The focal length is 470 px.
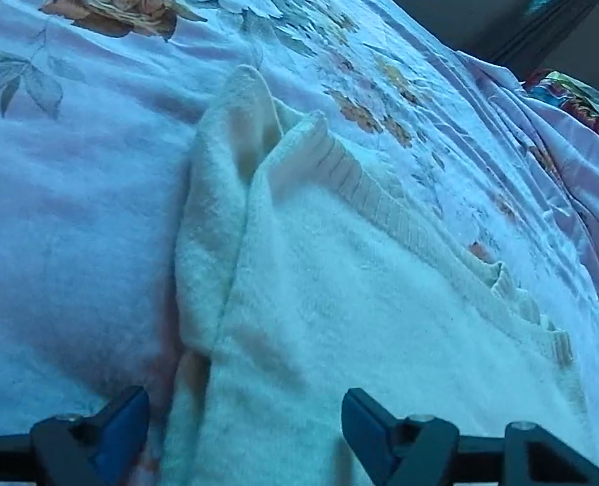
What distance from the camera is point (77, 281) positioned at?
0.475 feet

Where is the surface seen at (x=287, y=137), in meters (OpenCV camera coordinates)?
(-0.005, -0.054, 0.234)

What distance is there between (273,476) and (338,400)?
49 mm

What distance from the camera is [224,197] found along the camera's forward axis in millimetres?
186

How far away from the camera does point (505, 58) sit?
160.9 centimetres

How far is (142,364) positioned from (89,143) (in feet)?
0.323

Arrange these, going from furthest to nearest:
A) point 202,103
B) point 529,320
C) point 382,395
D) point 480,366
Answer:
1. point 529,320
2. point 480,366
3. point 202,103
4. point 382,395

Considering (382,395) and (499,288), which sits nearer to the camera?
(382,395)

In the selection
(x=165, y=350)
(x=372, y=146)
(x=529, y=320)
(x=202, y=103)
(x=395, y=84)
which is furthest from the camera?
(x=395, y=84)

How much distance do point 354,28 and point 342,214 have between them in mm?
393

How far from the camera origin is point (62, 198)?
0.524ft

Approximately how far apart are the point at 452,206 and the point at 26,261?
35.8 centimetres

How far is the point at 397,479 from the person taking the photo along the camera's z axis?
0.241 ft

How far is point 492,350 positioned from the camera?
1.019ft

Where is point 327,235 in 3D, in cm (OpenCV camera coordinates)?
(1.4, -0.4, 23.4)

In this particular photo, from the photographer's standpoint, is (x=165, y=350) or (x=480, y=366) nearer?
(x=165, y=350)

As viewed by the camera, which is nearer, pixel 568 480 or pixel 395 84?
pixel 568 480

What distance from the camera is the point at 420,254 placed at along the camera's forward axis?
11.66 inches

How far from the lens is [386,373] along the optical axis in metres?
0.208

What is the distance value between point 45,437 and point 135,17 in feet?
0.860

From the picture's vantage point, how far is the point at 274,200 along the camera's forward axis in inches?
8.48

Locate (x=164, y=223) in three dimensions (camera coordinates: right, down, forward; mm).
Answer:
(-54, -9, 186)

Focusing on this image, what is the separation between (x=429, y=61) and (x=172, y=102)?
633mm
